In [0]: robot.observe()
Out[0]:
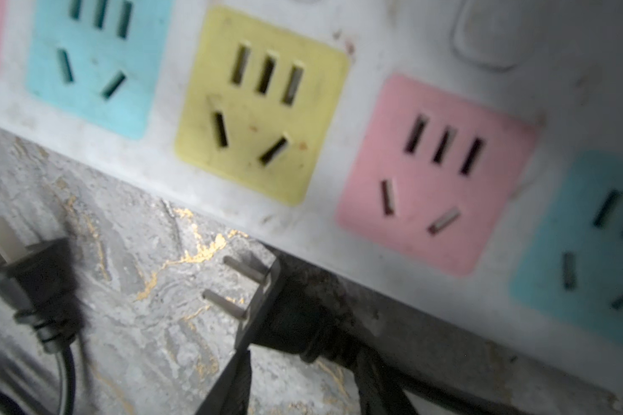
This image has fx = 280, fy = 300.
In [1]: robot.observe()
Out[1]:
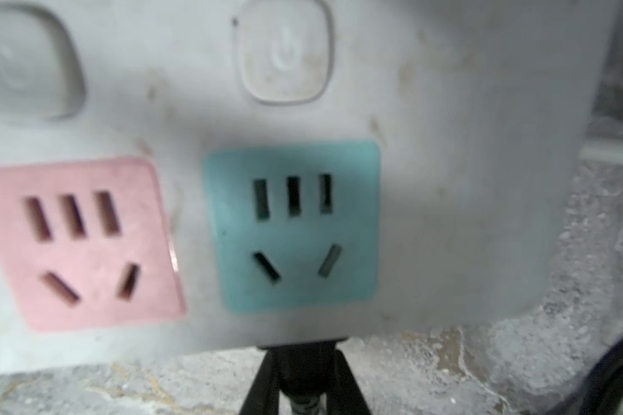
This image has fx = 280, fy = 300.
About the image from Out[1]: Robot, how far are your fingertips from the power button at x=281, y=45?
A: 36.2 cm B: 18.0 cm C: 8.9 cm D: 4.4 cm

C

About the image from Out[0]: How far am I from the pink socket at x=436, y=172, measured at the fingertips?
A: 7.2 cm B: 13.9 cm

A

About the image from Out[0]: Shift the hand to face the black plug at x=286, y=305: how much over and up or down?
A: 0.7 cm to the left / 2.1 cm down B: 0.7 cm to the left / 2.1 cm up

B

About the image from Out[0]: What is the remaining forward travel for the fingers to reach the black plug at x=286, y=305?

0.6 cm

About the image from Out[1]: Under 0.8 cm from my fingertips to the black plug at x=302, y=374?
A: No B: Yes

A

